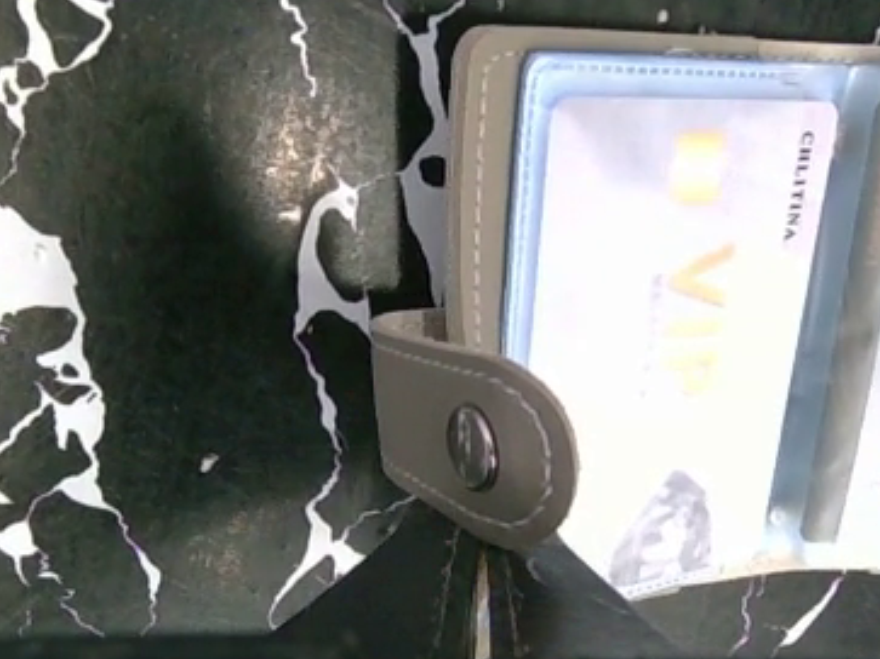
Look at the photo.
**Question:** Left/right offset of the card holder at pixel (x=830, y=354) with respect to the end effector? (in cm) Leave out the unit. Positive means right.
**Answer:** +6.3

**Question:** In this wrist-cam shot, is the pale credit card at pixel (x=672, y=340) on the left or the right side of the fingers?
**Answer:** right

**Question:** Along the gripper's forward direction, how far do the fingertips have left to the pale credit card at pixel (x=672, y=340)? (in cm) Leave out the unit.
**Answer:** 2.2

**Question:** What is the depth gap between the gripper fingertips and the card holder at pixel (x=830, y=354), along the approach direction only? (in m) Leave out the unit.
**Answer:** 0.030

